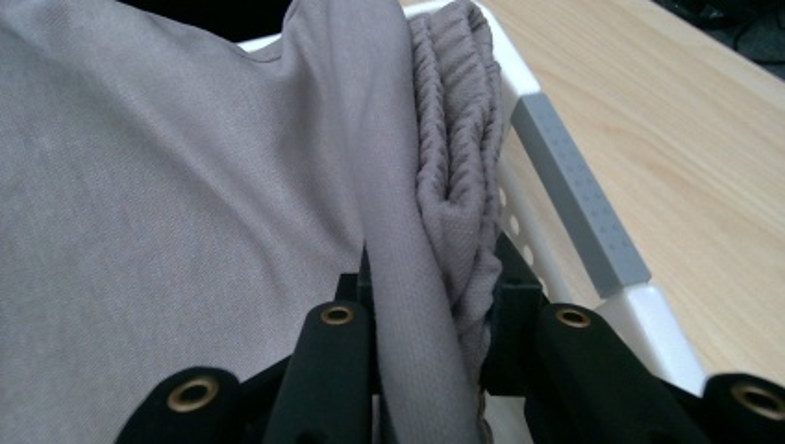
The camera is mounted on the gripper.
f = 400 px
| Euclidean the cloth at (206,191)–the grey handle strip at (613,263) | 0.17 meters |
